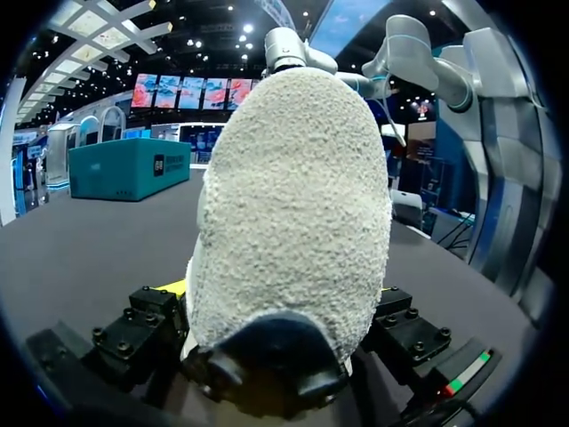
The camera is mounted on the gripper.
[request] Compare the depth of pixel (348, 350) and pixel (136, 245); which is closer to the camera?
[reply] pixel (348, 350)
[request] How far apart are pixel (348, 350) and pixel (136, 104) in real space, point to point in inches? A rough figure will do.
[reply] 246
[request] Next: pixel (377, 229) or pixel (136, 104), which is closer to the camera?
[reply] pixel (377, 229)
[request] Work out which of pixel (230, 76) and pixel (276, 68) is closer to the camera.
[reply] pixel (276, 68)
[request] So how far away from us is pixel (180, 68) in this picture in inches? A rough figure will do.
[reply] 139
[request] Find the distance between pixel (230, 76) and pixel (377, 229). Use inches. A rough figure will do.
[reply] 219
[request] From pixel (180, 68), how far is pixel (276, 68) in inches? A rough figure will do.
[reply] 223
